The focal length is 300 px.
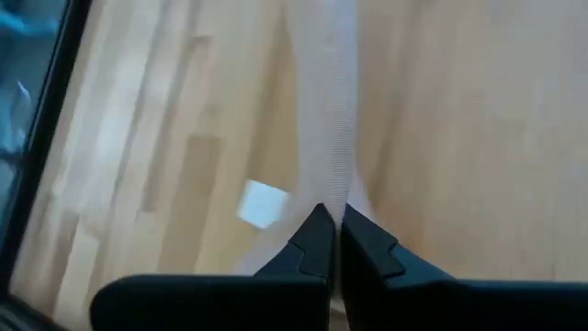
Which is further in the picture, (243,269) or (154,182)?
(154,182)

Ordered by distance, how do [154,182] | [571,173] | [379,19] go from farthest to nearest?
[154,182] → [379,19] → [571,173]

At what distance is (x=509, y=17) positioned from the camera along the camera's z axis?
0.638 ft

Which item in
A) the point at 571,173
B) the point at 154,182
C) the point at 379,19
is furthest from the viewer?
the point at 154,182

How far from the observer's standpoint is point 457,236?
7.26 inches

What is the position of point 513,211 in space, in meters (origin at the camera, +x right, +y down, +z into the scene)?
(0.129, 0.025, 0.176)

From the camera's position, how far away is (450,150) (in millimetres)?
194

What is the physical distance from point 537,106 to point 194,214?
0.265 m

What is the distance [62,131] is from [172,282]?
432 millimetres

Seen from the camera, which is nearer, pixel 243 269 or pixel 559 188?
pixel 559 188

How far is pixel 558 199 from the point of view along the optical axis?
169mm

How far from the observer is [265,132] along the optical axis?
25.1 centimetres

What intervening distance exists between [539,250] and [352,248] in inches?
6.17

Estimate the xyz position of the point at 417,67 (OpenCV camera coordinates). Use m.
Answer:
(0.087, -0.073, 0.212)

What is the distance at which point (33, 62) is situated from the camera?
40.8 cm

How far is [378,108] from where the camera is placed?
0.714 ft

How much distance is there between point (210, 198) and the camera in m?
0.261

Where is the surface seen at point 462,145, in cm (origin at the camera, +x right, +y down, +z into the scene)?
(10.8, -1.5, 19.2)

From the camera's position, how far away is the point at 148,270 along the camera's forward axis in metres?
0.273

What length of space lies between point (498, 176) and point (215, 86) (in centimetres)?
23.9

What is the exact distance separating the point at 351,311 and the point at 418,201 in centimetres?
13.5

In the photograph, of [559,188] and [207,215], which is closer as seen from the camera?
[559,188]

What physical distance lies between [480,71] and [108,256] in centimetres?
36.0
